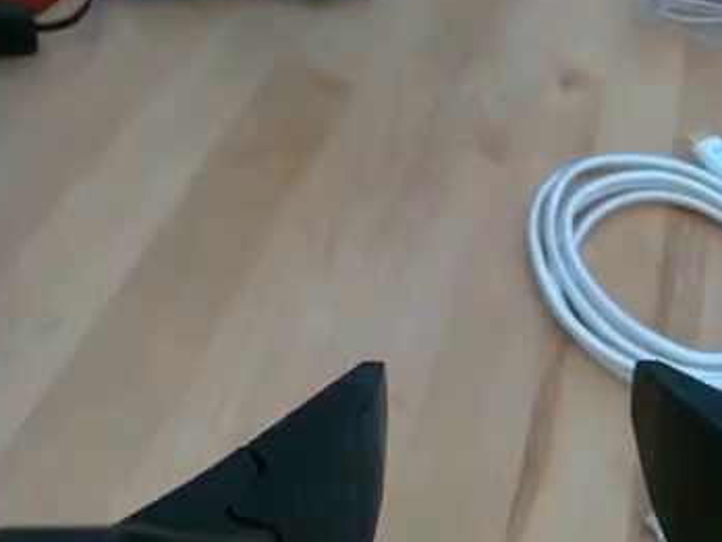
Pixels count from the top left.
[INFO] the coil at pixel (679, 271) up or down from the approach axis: down
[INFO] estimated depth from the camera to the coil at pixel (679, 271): 35.1 centimetres
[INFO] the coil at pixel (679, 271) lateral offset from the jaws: 11.1 centimetres to the right
